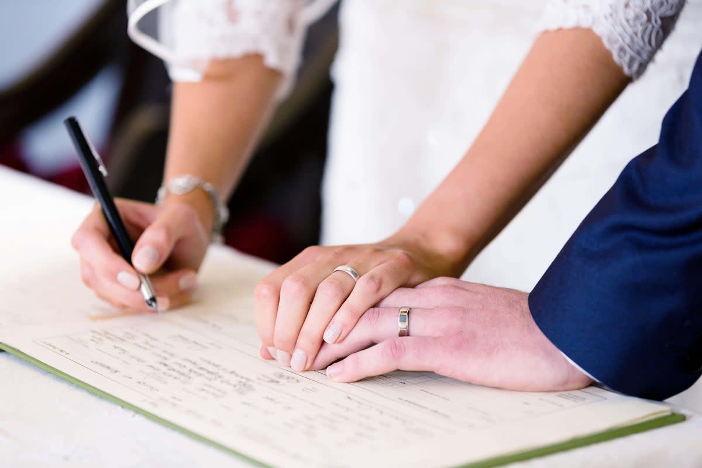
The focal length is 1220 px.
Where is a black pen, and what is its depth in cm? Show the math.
Location: (106, 200)
Edge pixels: (70, 118), (157, 312)
Apparent size = √((157 - 70)² + (312 - 118)²) = 213 px
Real size ≈ 13.3 cm
Distance from the camera = focal length × real size / apparent size = 1220 × 13.3 / 213 = 76.2 cm
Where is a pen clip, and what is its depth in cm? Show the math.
Location: (93, 151)
Edge pixels: (76, 120), (106, 176)
Apparent size = √((106 - 76)² + (176 - 120)²) = 64 px
Real size ≈ 4.0 cm
Distance from the camera = focal length × real size / apparent size = 1220 × 4.0 / 64 = 76.2 cm
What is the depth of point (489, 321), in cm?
63.5
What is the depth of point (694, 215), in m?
0.586
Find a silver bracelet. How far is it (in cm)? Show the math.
Location: (191, 186)
Edge pixels: (171, 179), (227, 220)
Apparent size = √((227 - 171)² + (220 - 179)²) = 69 px
Real size ≈ 5.0 cm
Distance from the camera = focal length × real size / apparent size = 1220 × 5.0 / 69 = 88.4 cm
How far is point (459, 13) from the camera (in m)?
0.990
